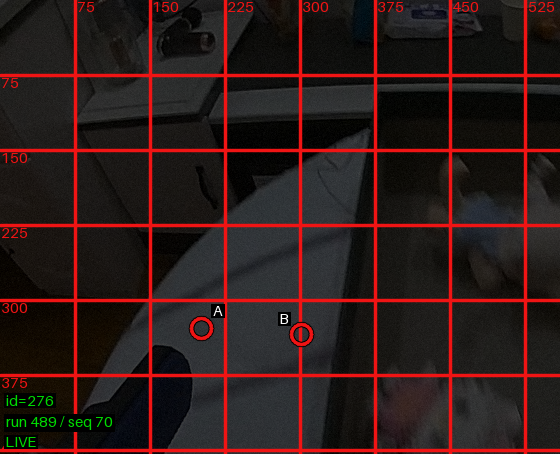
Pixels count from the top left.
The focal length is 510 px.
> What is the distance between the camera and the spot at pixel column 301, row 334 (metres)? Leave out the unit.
0.232
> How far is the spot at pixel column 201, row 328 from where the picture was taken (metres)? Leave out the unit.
0.246
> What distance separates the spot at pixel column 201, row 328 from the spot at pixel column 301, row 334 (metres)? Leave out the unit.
0.050
